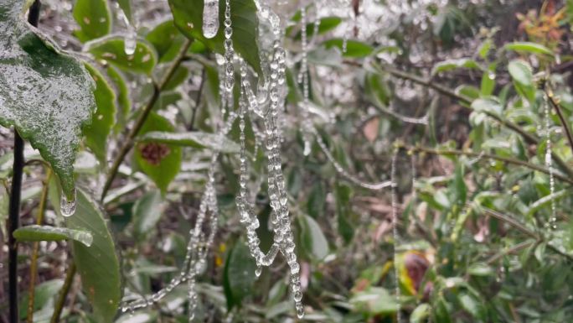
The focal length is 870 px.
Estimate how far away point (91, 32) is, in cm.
67.9
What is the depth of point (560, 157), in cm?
75.1
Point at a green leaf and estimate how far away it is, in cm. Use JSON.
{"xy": [192, 140], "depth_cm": 60.1}
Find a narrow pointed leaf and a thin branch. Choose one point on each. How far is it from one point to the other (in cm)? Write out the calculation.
Narrow pointed leaf: at (52, 234), depth ≈ 49.4 cm
Thin branch: at (144, 117), depth ≈ 64.2 cm
Difference across the image ≈ 7.9 cm
Depth difference = 64.2 - 49.4 = 14.8 cm
Total distance = √(difference across the image² + depth difference²) = √(7.9² + 14.8²) = 16.8 cm
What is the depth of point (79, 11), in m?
0.66
